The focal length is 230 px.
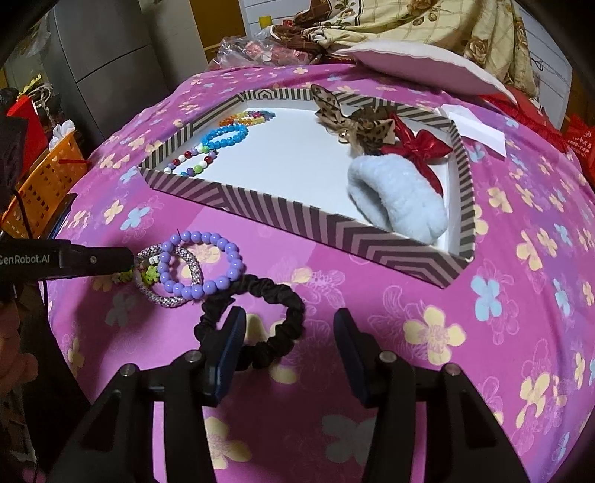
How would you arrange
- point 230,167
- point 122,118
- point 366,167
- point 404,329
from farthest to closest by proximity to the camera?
point 122,118, point 230,167, point 366,167, point 404,329

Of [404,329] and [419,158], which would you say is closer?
[404,329]

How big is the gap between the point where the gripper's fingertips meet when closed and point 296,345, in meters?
0.019

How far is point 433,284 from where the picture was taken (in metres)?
0.132

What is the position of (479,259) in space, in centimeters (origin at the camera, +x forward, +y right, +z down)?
(13.4, 15.4, 0.5)

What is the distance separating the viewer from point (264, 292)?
0.144 m

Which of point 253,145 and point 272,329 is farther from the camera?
point 253,145

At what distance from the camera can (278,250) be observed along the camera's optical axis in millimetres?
168

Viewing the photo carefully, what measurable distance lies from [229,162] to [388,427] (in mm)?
266

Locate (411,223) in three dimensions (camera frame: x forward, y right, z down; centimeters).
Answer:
(12.4, 7.7, -1.9)

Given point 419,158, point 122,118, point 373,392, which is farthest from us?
point 122,118

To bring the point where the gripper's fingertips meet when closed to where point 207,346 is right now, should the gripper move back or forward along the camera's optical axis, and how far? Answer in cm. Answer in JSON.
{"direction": "back", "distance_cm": 4.8}

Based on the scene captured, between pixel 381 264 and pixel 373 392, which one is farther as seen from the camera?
pixel 381 264

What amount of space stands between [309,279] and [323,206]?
0.220 feet

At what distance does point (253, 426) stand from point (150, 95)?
1.591m

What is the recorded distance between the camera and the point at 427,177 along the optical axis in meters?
0.168

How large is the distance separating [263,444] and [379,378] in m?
0.085

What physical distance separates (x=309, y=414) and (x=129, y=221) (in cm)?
26.3

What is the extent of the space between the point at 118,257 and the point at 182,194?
0.337 feet

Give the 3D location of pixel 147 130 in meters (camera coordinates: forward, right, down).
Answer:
(0.406, -0.329, -0.291)

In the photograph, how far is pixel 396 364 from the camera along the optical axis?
0.228 feet

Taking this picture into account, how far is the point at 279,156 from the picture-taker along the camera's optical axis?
232 mm

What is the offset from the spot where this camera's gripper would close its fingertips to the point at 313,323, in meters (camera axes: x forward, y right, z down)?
(0.006, 0.015, 0.006)

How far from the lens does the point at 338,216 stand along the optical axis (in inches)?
5.00

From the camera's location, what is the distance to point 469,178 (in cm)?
13.5

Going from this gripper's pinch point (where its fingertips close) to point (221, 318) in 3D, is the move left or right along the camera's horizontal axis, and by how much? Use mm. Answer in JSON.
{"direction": "left", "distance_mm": 44}

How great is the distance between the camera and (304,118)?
11.02 inches
